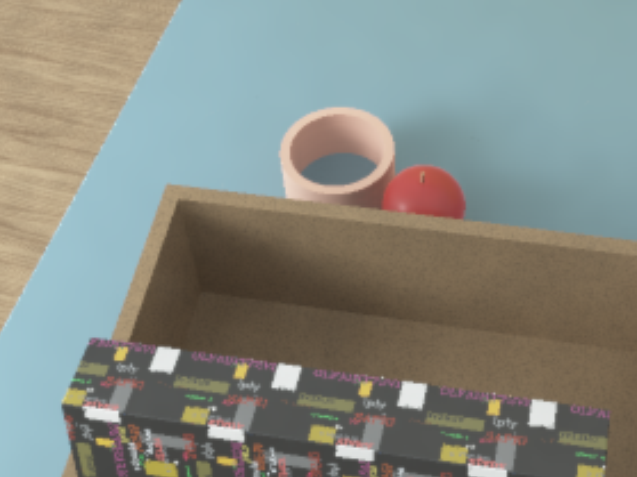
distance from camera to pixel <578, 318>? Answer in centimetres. 106.4 cm
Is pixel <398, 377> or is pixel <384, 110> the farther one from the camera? pixel <384, 110>
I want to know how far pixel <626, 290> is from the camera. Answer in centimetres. 102.5 cm
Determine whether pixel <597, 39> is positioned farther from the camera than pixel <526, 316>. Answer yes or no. yes
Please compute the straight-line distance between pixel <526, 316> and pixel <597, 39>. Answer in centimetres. 32.2 cm
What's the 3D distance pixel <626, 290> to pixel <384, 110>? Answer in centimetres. 31.2 cm
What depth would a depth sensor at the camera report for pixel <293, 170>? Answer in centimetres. 115.5 cm
